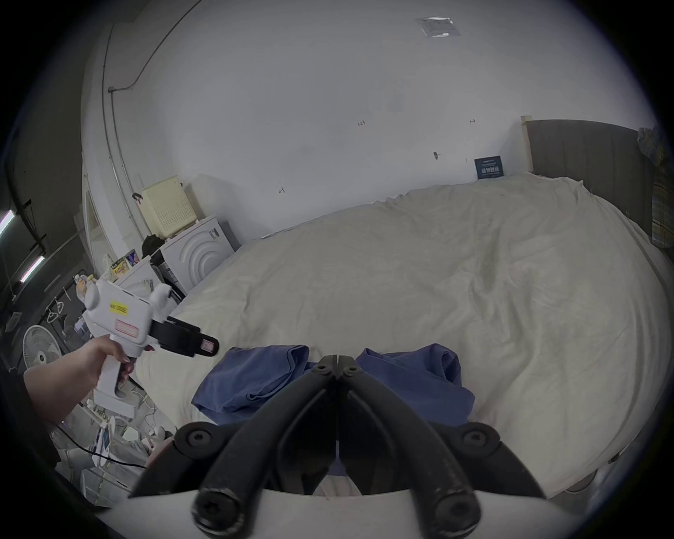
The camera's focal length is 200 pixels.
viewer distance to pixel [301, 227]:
1.133 m
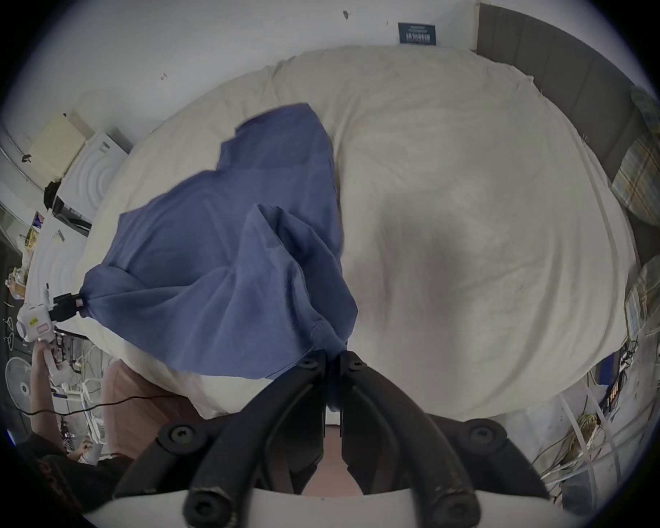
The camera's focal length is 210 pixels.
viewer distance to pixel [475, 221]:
0.201 m
